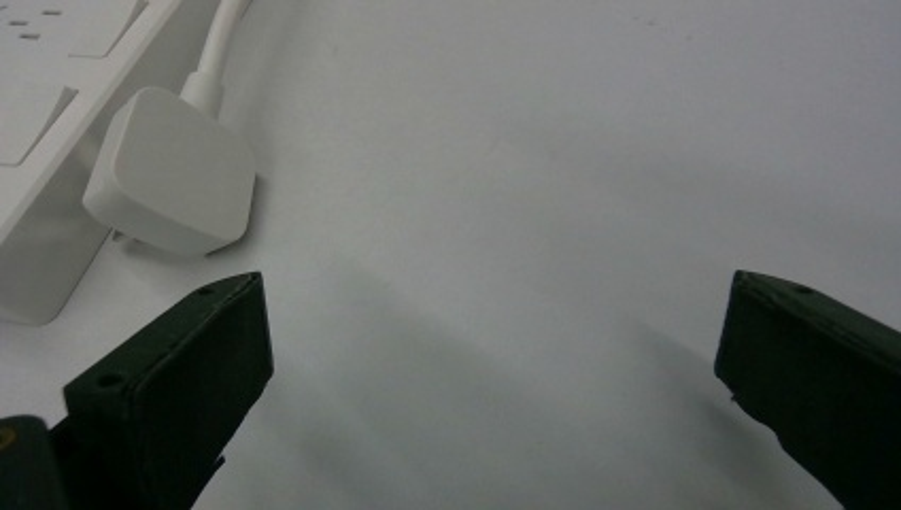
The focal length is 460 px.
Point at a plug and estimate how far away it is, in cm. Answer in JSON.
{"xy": [168, 185], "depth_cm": 11.4}
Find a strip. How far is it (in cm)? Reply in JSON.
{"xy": [54, 117], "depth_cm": 13.1}
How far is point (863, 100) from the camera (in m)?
0.145
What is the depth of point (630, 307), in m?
0.116
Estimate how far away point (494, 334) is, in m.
0.115
